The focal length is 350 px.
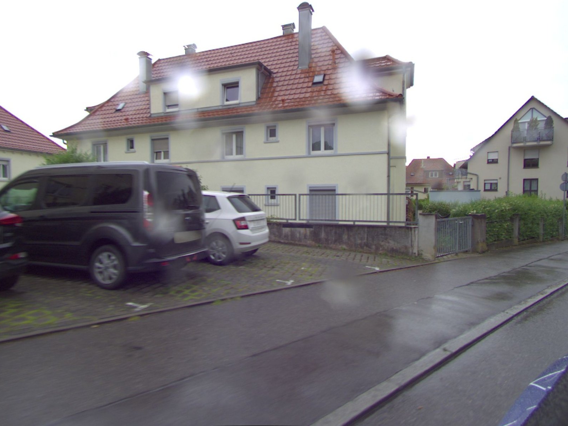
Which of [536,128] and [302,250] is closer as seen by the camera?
[302,250]

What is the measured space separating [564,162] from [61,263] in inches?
1642

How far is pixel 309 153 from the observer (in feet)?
50.1

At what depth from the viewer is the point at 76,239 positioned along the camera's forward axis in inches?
197

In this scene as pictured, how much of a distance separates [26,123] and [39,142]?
2286 mm

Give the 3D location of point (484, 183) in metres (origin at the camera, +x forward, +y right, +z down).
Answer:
(38.11, 20.68, -2.96)

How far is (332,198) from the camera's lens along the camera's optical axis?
1519cm

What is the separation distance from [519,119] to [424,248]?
32833 mm

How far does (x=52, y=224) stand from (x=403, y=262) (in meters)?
7.36

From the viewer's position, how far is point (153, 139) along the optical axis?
1802cm

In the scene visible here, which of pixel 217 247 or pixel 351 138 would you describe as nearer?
pixel 217 247

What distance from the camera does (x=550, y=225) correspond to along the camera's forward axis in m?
16.8

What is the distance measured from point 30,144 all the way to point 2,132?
2.00 metres

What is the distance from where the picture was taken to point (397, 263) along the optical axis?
8.52 meters

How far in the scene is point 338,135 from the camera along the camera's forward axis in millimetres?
14839

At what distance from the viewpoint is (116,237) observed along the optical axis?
4.76 meters

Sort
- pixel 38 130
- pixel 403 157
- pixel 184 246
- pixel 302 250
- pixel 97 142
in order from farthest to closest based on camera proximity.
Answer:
pixel 38 130, pixel 97 142, pixel 403 157, pixel 302 250, pixel 184 246

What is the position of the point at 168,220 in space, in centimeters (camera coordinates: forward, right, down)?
(498, -167, 10)

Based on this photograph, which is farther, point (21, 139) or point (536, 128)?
point (536, 128)

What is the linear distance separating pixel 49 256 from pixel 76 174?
1.31m

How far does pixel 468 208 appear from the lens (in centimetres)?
1222

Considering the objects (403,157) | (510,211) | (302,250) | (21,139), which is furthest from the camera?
(21,139)

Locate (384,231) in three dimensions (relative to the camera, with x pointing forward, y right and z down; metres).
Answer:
(10.04, 2.79, 0.51)
